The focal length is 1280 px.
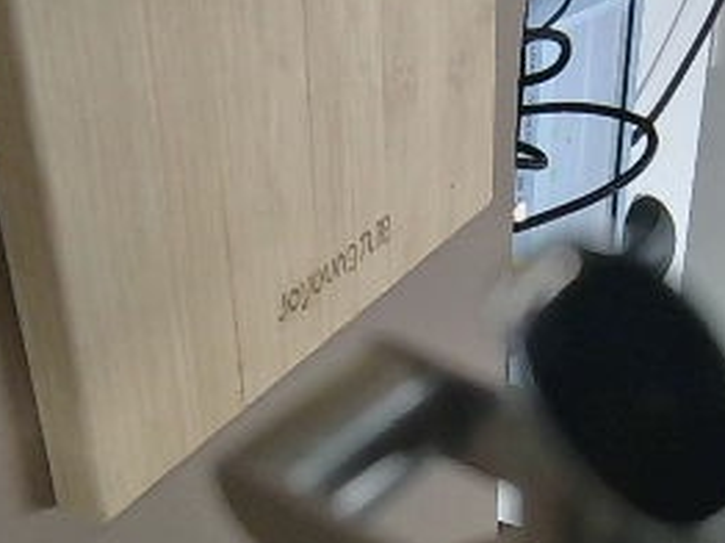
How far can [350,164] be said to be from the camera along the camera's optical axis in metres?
0.410

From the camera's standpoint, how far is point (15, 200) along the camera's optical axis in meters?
0.297

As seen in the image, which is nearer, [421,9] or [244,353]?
[244,353]

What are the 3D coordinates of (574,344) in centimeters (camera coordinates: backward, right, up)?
(-16.5, 2.7, -0.9)

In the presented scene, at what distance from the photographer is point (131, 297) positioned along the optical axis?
1.073ft

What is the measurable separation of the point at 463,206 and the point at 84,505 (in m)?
0.211

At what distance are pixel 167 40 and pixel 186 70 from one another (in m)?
0.011

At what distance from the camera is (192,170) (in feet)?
1.110

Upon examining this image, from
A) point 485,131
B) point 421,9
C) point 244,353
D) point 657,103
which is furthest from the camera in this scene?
point 657,103

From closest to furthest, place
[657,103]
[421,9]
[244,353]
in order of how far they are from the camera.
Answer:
[244,353], [421,9], [657,103]

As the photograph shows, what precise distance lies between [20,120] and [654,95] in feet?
2.782

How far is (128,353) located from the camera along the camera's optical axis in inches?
12.99

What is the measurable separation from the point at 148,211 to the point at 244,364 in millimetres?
70

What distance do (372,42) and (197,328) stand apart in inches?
4.39

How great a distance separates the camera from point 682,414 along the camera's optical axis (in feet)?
0.546

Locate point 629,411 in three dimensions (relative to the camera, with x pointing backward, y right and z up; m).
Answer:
(-0.167, 0.035, -0.018)

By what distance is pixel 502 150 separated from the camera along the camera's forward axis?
553 mm

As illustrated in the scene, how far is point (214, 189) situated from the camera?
1.144 feet

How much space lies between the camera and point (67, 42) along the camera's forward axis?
29.1 cm

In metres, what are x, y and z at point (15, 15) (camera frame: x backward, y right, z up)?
(-0.277, -0.071, 0.052)

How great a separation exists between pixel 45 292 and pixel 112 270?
0.018 m

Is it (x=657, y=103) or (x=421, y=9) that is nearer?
(x=421, y=9)
